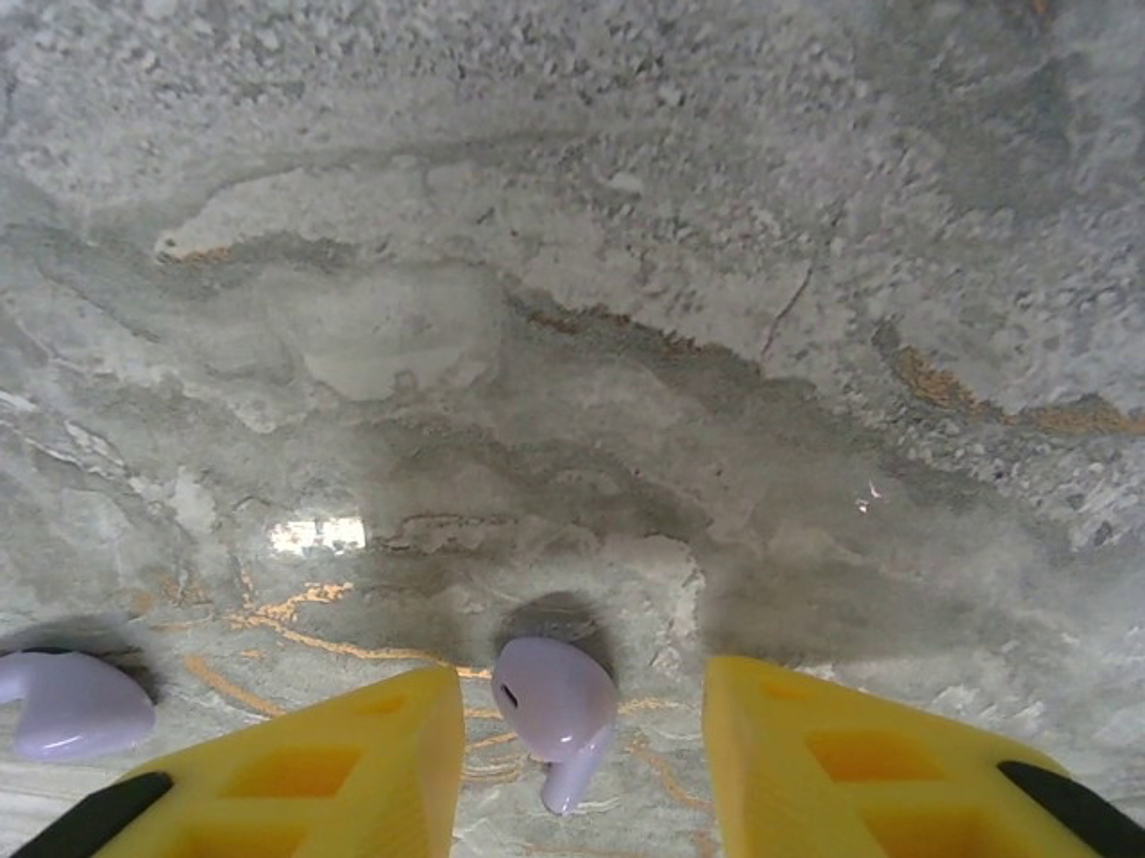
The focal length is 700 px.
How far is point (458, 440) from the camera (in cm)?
8.6
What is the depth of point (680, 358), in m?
0.081
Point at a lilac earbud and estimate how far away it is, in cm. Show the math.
Pixel: (555, 696)
Edge pixels: (520, 736), (617, 690)
Size in pixels = sqrt((617 - 520)**2 + (736 - 690)**2) = 107 px
Physical size ~ 1.5 cm
Depth = focal length * physical size / size in pixels = 700 * 1.5 / 107 = 9.8 cm
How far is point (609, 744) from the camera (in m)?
0.103
